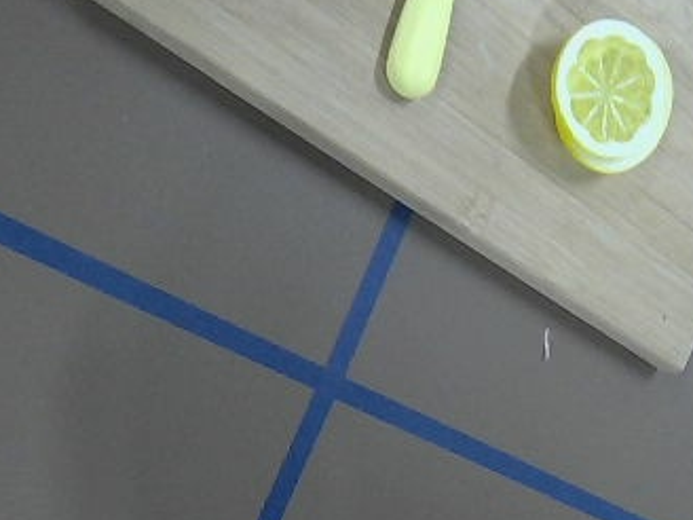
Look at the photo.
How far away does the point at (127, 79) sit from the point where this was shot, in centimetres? 37.7 cm
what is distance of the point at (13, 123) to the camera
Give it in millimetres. 361 mm
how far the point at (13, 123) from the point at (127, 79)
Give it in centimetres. 4.4 cm
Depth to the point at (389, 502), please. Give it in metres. 0.428 m
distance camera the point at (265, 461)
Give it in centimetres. 40.3 cm
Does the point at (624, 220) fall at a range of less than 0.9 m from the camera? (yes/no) Yes
